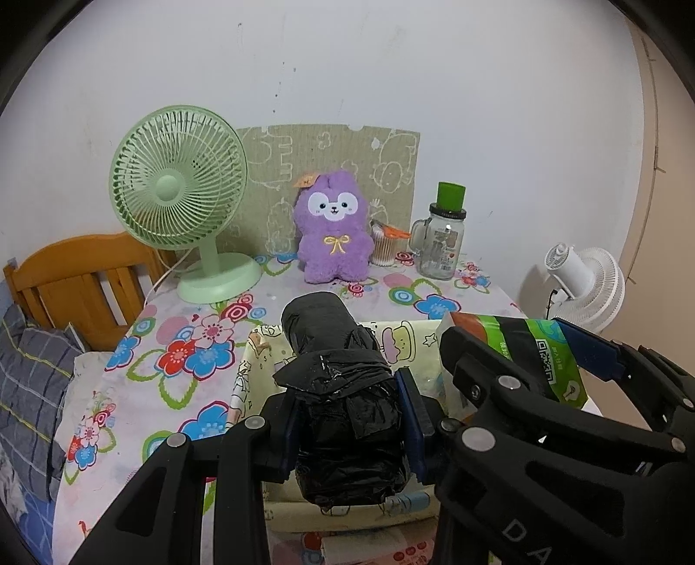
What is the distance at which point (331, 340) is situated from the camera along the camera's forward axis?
117mm

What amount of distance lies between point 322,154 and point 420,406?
52.5 cm

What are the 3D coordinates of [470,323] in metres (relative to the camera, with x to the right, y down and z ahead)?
(0.056, 0.009, 0.115)

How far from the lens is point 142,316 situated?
1.223 ft

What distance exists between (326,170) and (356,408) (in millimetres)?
516

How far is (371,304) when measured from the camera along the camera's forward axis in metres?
0.433

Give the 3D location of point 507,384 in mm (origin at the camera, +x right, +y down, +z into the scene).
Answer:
(45, 23, 65)

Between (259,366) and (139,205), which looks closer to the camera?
(259,366)

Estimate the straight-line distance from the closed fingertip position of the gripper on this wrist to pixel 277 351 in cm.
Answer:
11.9

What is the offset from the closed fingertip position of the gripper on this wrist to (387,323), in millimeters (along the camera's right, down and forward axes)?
(33, -18, 102)

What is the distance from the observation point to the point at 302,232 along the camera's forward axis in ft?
1.551

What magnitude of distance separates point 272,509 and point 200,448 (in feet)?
0.227

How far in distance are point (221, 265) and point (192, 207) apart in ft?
0.642

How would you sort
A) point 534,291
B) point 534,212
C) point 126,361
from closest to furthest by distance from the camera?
point 126,361 → point 534,212 → point 534,291

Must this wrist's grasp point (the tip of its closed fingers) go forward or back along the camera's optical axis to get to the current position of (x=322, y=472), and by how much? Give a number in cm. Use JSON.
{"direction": "back", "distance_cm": 4.8}

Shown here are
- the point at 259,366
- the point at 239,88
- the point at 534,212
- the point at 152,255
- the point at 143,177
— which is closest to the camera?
the point at 259,366

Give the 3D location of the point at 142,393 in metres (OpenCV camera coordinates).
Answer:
(-0.262, 0.114, 0.248)

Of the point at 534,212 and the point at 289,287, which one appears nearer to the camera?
the point at 289,287

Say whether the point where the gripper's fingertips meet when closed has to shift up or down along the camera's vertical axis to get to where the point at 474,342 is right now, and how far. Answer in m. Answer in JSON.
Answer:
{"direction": "up", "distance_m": 0.020}

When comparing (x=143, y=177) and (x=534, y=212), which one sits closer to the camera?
(x=143, y=177)

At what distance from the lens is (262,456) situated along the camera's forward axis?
6.6 cm

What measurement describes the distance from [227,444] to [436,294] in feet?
1.472

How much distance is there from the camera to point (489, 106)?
0.437 metres

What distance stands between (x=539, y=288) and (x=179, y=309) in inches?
40.52

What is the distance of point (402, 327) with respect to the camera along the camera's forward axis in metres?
0.233

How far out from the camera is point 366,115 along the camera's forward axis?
0.442m

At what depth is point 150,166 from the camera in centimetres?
24.1
